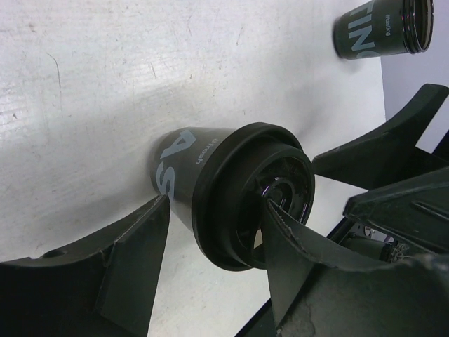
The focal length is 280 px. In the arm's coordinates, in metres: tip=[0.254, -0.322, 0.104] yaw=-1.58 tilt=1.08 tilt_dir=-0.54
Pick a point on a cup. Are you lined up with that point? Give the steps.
Cup: pixel (382, 27)
Spot straight below the gripper: (213, 203)
Gap right in the image: about 0.281 m
Gap up in the image: about 0.195 m
Image right, in the arm's axes = (cos(yaw), sin(yaw)) = (cos(-1.58), sin(-1.58)) = (-0.009, -1.000)
Image up, in the arm's axes = (-sin(yaw), cos(yaw)) = (1.000, -0.009)
Move = gap right * image right + gap up * image up = 0.281 * (-0.009, -1.000) + 0.195 * (1.000, -0.009) = (0.192, -0.283) m
Target = tip + move = (0.254, -0.322) + (0.192, -0.283) = (0.446, -0.605) m
Length of the move = sqrt(0.192^2 + (-0.283)^2) = 0.342 m
Lined up (within 0.02 m)? 0.342 >= 0.02, so no
